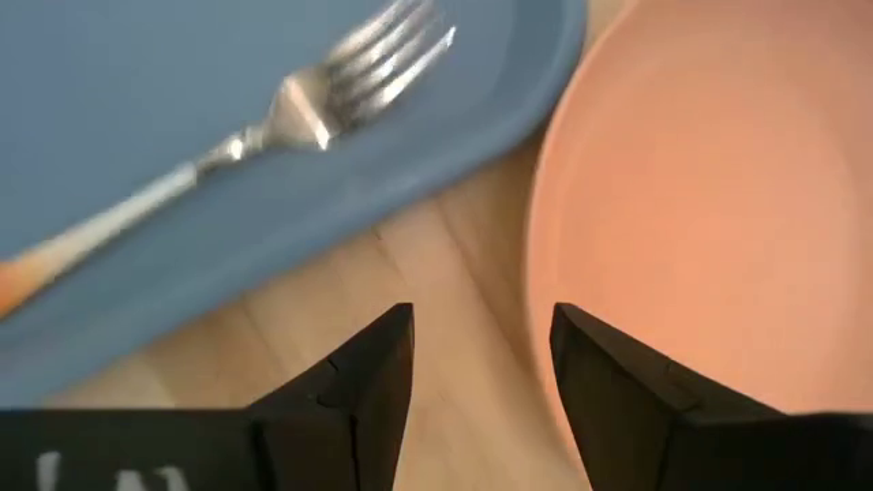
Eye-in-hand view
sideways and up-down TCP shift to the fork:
left: 2.1 inches, up: 2.0 inches
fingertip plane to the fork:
3.6 inches
